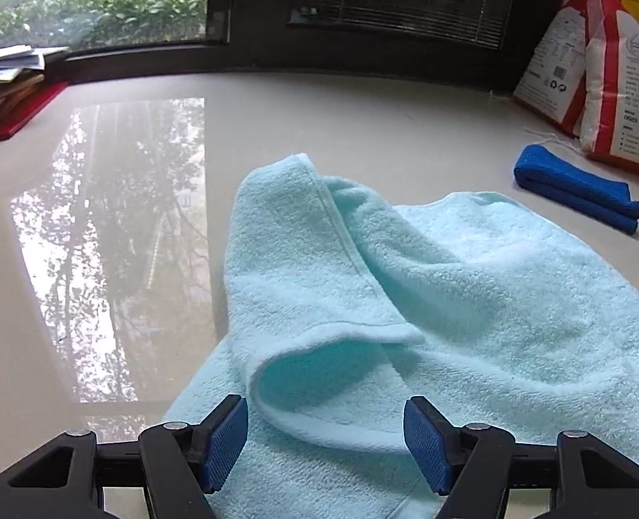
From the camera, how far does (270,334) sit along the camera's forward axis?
0.202 m

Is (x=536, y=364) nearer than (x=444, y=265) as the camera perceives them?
Yes

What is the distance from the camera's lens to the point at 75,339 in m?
0.231

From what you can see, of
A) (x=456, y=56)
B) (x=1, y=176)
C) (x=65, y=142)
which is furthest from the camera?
(x=456, y=56)

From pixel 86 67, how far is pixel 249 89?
1.160 feet

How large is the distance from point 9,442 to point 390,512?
0.183m

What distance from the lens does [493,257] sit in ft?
0.923

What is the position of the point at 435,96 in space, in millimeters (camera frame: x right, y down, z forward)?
(218, -311, 793)

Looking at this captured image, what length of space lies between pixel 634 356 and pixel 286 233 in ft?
0.753

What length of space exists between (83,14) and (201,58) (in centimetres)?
28.4

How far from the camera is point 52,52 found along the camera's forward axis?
2.050 feet

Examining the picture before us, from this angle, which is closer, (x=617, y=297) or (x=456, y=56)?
(x=617, y=297)

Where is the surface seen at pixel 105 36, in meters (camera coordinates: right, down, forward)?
(-0.434, -0.464, 0.761)

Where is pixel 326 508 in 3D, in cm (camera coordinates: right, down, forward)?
(0.2, 9.3, 15.0)

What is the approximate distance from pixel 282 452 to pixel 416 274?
0.138 metres

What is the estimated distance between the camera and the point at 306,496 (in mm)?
155

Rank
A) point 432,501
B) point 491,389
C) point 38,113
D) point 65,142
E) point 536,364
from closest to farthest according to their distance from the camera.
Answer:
point 432,501, point 491,389, point 536,364, point 65,142, point 38,113

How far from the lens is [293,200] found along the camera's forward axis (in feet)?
0.935

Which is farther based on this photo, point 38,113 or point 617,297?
point 38,113

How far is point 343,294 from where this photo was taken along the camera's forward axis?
250 millimetres

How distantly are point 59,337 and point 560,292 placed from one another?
0.308 m

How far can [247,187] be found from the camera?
289 mm

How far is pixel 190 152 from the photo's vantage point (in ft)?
1.516
